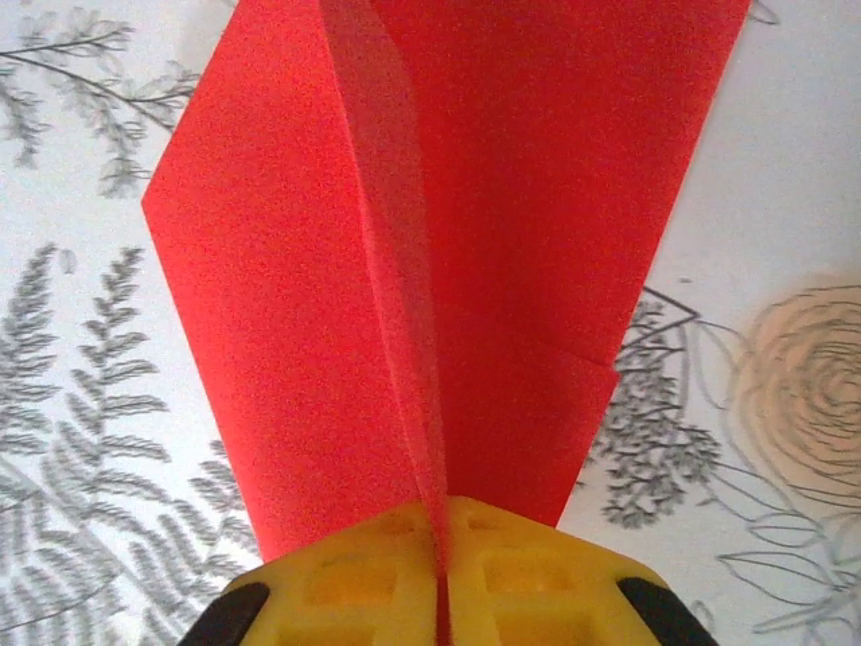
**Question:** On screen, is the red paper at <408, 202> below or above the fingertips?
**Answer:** above

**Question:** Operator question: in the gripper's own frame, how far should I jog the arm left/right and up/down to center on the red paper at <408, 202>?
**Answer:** 0.6 cm left, 5.1 cm up

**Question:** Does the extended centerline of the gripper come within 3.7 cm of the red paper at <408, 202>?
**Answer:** no

